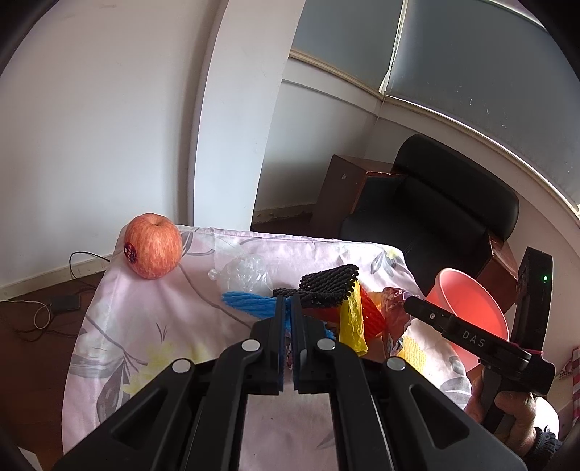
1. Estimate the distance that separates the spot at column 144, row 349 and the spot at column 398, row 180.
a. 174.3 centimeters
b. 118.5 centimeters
b
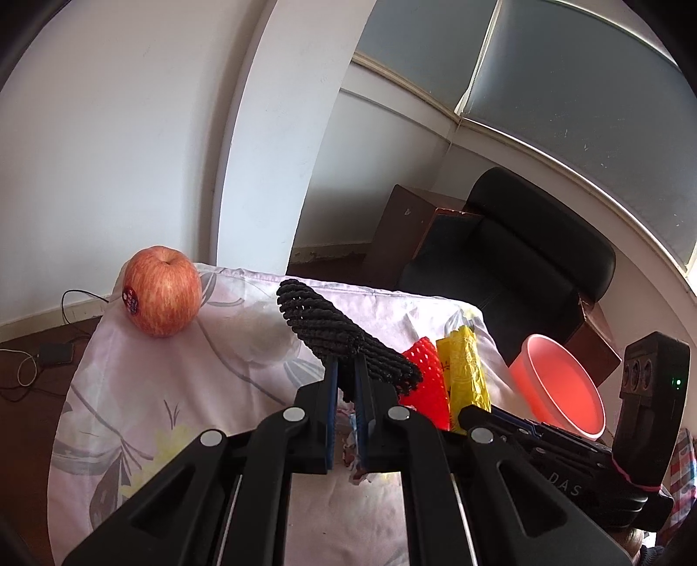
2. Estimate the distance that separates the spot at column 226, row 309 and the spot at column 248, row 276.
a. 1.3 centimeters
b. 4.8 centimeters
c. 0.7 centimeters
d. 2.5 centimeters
b
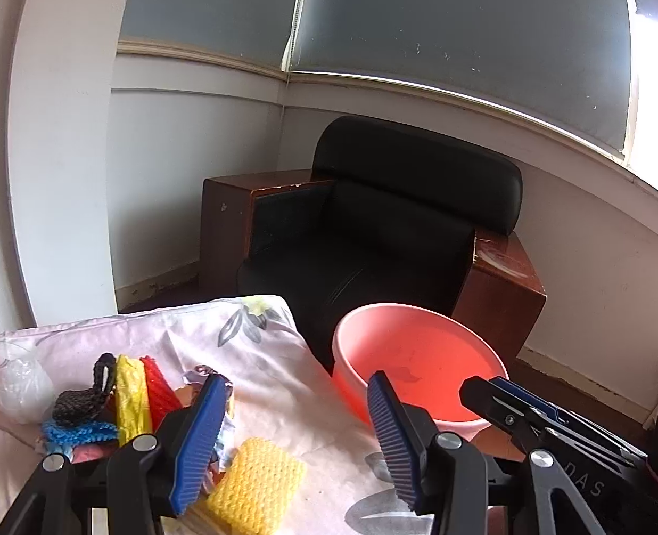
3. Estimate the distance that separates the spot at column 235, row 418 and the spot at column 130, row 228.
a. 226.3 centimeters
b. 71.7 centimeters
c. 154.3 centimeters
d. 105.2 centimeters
d
